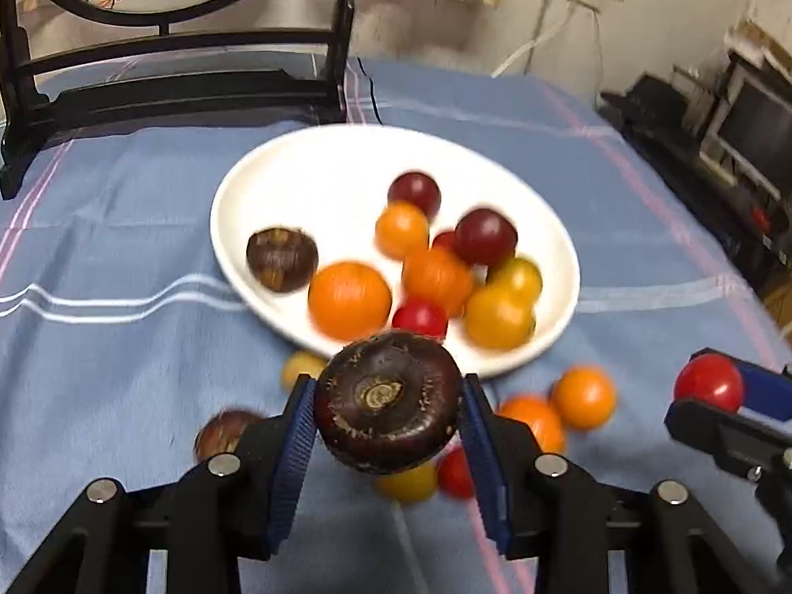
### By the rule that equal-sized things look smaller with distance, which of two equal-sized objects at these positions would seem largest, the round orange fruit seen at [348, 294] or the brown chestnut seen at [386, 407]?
The brown chestnut.

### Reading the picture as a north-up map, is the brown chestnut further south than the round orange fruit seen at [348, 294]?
Yes.

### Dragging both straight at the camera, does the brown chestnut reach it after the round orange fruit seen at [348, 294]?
No.

